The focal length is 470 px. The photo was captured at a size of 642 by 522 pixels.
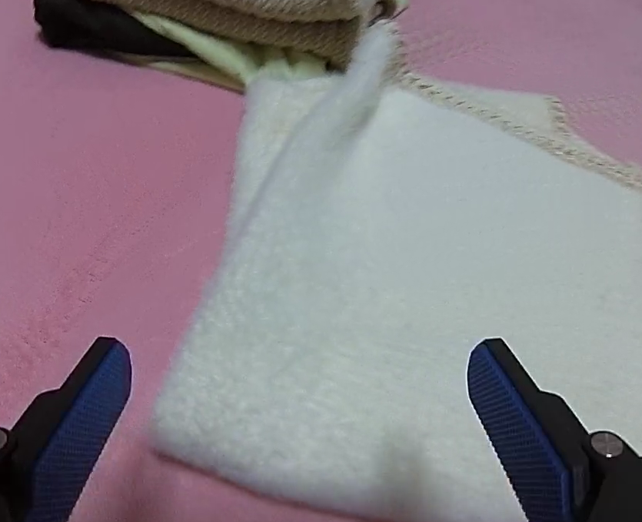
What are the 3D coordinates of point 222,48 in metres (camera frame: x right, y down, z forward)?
(-0.070, -0.152, 0.311)

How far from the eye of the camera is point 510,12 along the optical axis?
508mm

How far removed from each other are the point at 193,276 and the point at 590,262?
0.26 m

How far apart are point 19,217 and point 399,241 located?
0.22 m

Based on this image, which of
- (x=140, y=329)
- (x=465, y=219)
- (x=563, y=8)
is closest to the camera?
(x=140, y=329)

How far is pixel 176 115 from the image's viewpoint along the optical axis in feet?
0.97

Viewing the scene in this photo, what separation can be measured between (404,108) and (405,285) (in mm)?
143

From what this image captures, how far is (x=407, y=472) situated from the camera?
0.20 metres

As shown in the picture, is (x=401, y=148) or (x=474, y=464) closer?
(x=474, y=464)

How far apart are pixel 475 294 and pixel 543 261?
0.213 feet

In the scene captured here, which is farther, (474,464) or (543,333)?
(543,333)

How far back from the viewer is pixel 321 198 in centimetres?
26.7

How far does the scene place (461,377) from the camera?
8.96 inches

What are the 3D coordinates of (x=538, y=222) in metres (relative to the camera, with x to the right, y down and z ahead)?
(0.152, -0.024, 0.305)

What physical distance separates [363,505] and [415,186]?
0.19 meters

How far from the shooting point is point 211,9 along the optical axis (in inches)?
11.63

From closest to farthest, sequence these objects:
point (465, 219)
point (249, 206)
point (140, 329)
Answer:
point (140, 329) → point (249, 206) → point (465, 219)

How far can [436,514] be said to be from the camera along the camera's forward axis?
0.620ft

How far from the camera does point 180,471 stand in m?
0.18

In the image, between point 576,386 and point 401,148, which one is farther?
point 401,148

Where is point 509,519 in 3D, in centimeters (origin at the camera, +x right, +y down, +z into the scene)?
(9.2, 12.7, 19.3)

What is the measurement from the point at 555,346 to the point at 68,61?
395 millimetres

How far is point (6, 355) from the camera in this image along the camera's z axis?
190 millimetres
